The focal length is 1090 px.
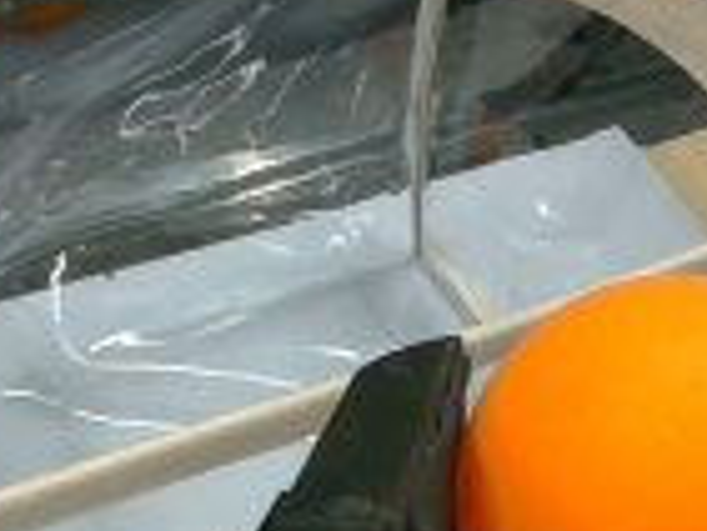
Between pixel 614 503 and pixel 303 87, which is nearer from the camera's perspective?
pixel 614 503

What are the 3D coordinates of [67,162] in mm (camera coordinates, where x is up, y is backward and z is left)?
(30, -354, 82)

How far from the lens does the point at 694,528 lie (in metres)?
0.075

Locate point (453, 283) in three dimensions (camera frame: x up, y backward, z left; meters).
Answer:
(-0.008, -0.456, -0.043)

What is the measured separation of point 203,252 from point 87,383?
72 mm

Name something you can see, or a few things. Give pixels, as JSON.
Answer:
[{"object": "clear bag", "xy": [152, 242]}]

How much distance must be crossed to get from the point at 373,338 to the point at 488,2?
142mm

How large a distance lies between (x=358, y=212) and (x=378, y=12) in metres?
0.142

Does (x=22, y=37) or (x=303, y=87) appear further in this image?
(x=303, y=87)

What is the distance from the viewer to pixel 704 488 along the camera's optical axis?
0.076m

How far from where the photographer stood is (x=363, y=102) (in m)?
0.397

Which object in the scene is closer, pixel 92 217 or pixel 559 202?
pixel 92 217

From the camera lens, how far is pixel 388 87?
394 mm

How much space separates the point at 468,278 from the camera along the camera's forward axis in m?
0.459

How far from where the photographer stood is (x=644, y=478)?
0.077 m

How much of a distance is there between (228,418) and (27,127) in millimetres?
186

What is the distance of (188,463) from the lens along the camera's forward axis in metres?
0.160

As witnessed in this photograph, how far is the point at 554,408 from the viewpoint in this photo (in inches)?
3.31
